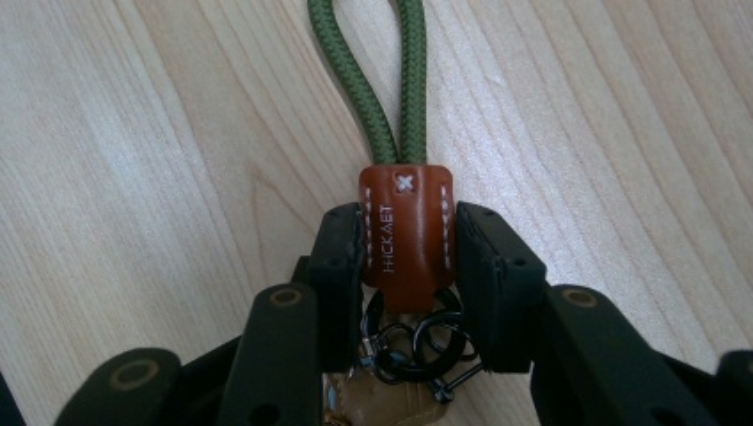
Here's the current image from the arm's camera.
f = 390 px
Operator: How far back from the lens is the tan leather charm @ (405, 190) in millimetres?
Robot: 85
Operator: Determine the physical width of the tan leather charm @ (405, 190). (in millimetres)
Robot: 20
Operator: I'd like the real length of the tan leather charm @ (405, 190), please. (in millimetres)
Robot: 33
